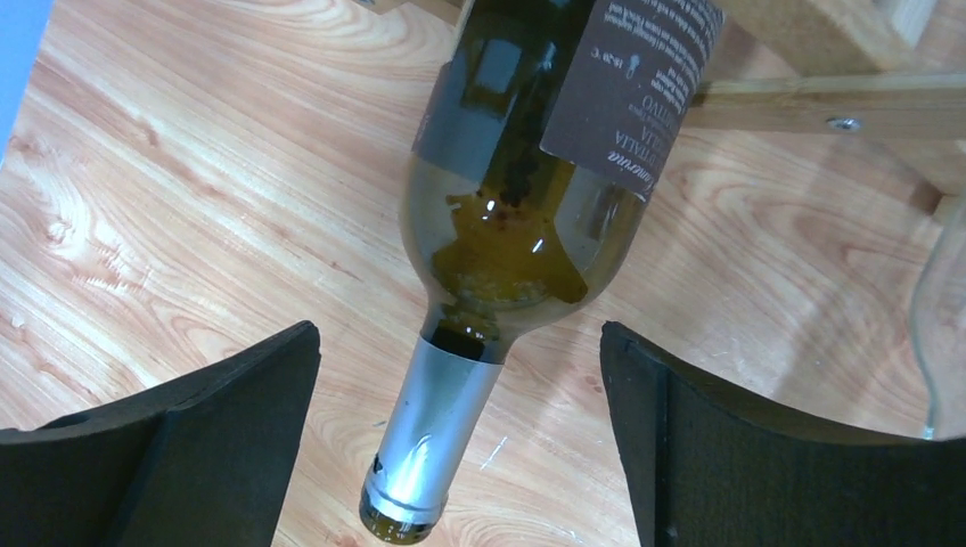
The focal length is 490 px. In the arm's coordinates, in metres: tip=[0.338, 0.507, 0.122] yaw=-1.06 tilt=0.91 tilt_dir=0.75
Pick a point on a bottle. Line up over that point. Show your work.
Bottle: pixel (521, 215)
Going straight down, the gripper lands at: (458, 334)
Error right in the picture: about 0.023 m
Error up in the picture: about 0.033 m
Picture right, in the arm's axes = (cos(yaw), sin(yaw)) = (cos(-1.06), sin(-1.06)) = (0.489, -0.872)
Picture up, in the arm's axes = (-sin(yaw), cos(yaw)) = (0.872, 0.489)
Move = error right * picture right + error up * picture up = 0.023 * (0.489, -0.872) + 0.033 * (0.872, 0.489) = (0.040, -0.004) m
New position = tip + move = (0.338, 0.507) + (0.040, -0.004) = (0.378, 0.503) m
Length of the move = sqrt(0.040^2 + (-0.004)^2) = 0.040 m
Lined up before the move (within 0.02 m)? 0.040 >= 0.02, so no
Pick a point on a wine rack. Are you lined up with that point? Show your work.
Wine rack: pixel (860, 94)
Going straight down, the gripper lands at: (458, 334)
Error right in the picture: about 0.103 m
Error up in the picture: about 0.061 m
Picture right, in the arm's axes = (cos(yaw), sin(yaw)) = (cos(-1.06), sin(-1.06)) = (0.489, -0.872)
Picture up, in the arm's axes = (-sin(yaw), cos(yaw)) = (0.872, 0.489)
Move = error right * picture right + error up * picture up = 0.103 * (0.489, -0.872) + 0.061 * (0.872, 0.489) = (0.104, -0.060) m
New position = tip + move = (0.338, 0.507) + (0.104, -0.060) = (0.442, 0.447) m
Length of the move = sqrt(0.104^2 + (-0.060)^2) = 0.120 m
Lined up (within 0.02 m)? 0.120 >= 0.02, so no
